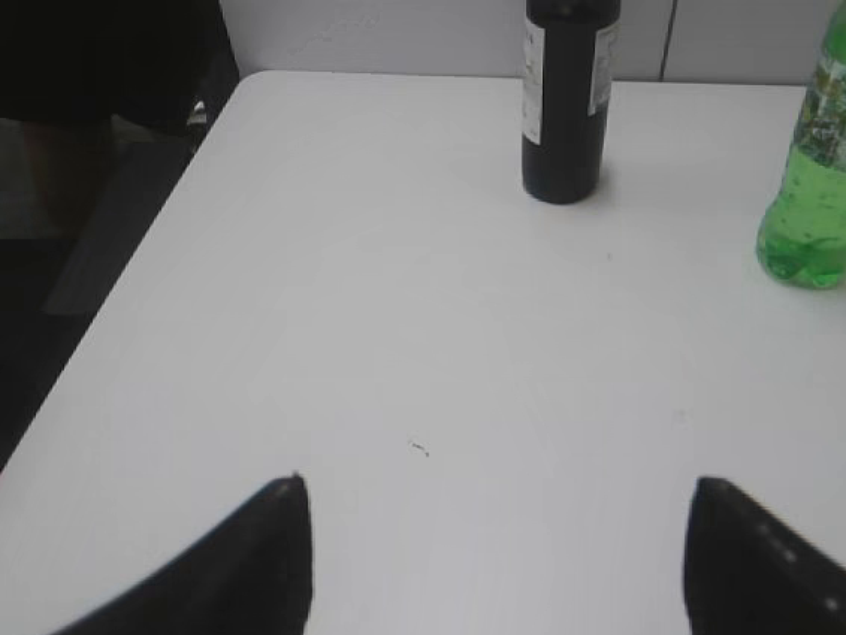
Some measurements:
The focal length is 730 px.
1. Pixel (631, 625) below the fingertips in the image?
Yep
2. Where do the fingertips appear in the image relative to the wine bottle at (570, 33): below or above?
Below
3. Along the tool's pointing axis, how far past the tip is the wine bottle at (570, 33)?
36.7cm
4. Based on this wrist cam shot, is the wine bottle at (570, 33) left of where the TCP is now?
Nope
